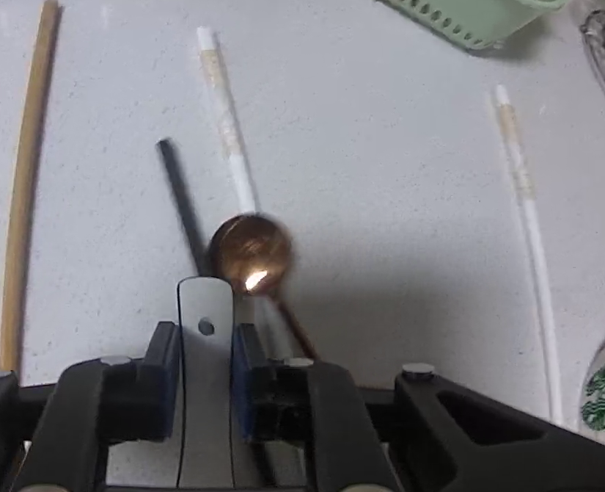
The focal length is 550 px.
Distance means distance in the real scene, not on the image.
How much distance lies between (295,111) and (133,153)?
2.97 inches

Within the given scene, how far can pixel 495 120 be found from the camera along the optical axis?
0.281 meters

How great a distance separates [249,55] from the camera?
9.77 inches

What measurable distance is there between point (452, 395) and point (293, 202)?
13.9 centimetres

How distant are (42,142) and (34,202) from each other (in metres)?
0.028

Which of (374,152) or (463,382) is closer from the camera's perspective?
(463,382)

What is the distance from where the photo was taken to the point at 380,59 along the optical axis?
0.894 feet

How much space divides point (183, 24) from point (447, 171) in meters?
0.144

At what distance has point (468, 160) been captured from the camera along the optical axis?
0.858 ft

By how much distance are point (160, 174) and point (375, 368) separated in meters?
0.112

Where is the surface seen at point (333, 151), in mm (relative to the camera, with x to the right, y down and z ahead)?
(14, -41, 239)

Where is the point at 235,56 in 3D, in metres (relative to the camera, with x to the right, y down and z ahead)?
(-0.030, -0.088, 0.245)

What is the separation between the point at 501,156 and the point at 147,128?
0.577ft

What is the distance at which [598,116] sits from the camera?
316mm

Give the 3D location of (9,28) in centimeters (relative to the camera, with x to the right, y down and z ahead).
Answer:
(-13.5, -10.2, 21.7)

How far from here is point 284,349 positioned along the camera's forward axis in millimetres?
195

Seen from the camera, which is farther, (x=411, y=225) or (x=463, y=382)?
(x=411, y=225)

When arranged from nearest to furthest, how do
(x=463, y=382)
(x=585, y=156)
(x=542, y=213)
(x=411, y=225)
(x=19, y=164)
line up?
(x=19, y=164) < (x=463, y=382) < (x=411, y=225) < (x=542, y=213) < (x=585, y=156)

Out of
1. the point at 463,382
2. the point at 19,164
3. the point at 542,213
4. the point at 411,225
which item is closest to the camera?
the point at 19,164

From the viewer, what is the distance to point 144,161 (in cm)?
21.0

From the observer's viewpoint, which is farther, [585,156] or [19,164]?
[585,156]

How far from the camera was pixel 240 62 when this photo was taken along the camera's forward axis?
0.244 metres

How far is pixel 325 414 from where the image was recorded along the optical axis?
0.087 metres
